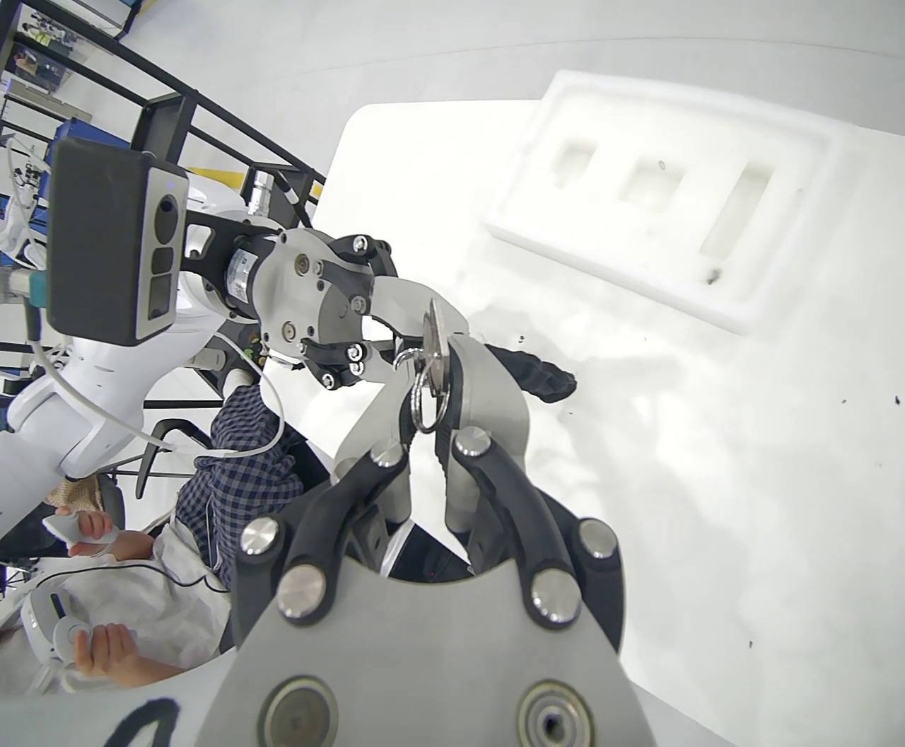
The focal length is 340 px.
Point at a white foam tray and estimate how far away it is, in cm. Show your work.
Pixel: (686, 195)
Endpoints: (625, 286), (704, 89)
Size in pixels = √((704 − 625)² + (286 − 89)²) = 212 px
True size ≈ 21.4 cm
Distance from the camera = focal length × true size / size in pixels = 340 × 21.4 / 212 = 34.3 cm
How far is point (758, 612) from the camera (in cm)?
28.2
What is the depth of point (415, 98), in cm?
131.0
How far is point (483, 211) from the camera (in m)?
0.463
